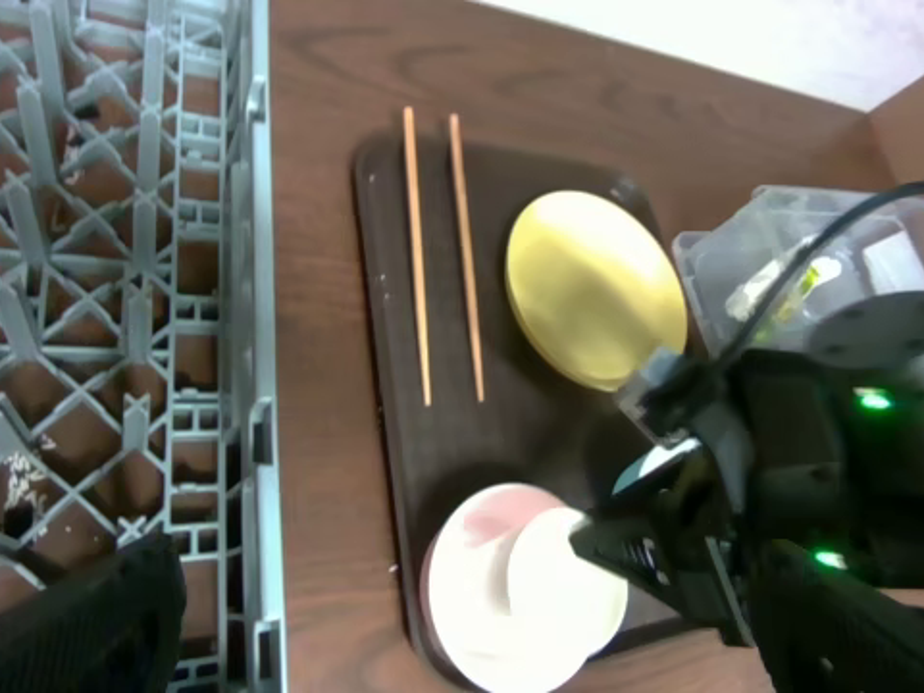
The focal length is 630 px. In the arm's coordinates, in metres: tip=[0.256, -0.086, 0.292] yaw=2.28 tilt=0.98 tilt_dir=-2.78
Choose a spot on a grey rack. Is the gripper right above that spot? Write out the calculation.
Grey rack: pixel (106, 308)
Where the gripper would land: (216, 614)
Offset right in the picture ≈ -0.086 m
Offset up in the picture ≈ 0.158 m
Picture right, in the arm's axes = (cos(yaw), sin(yaw)) = (cos(2.28), sin(2.28)) = (-0.651, 0.759)
Picture up, in the arm's axes = (-sin(yaw), cos(yaw)) = (-0.759, -0.651)
Move = offset right * picture right + offset up * picture up = -0.086 * (-0.651, 0.759) + 0.158 * (-0.759, -0.651) = (-0.064, -0.168) m
New position = tip + move = (0.256, -0.086) + (-0.064, -0.168) = (0.192, -0.254) m
Length of the move = sqrt((-0.064)^2 + (-0.168)^2) = 0.180 m
Lined up (within 0.02 m)? 0.180 >= 0.02, so no
